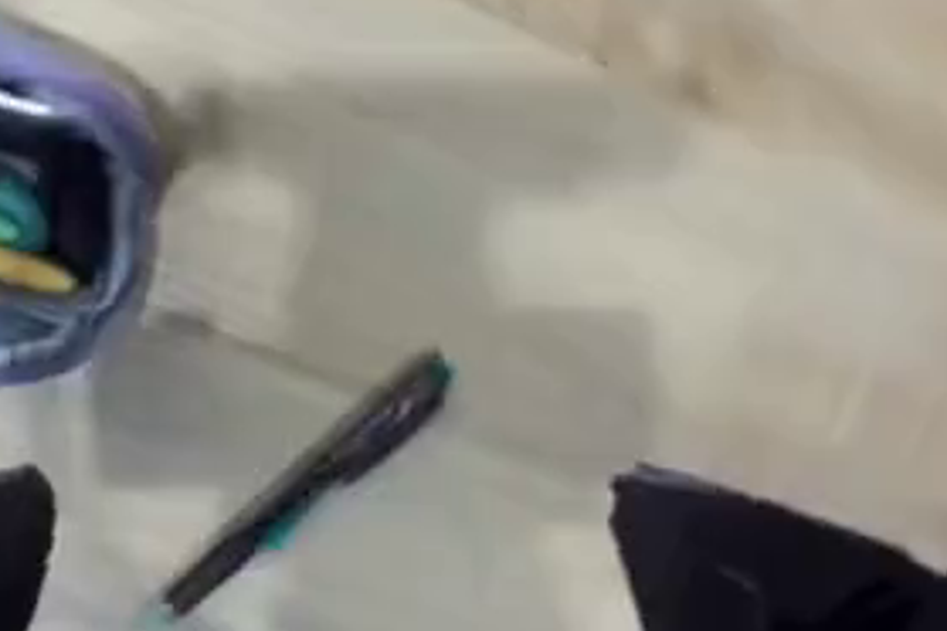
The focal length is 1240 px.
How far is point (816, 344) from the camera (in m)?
0.444
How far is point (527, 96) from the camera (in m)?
0.416
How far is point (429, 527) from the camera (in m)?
0.442
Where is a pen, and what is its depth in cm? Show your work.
Position in the image: (402, 405)
Edges: (159, 613), (450, 364)
Size in the image = sqrt((450 - 159)**2 + (613 - 364)**2) = 383 px
Physical size ~ 13.2 cm
Distance from the camera = focal length * physical size / size in the image = 1240 * 13.2 / 383 = 42.7 cm
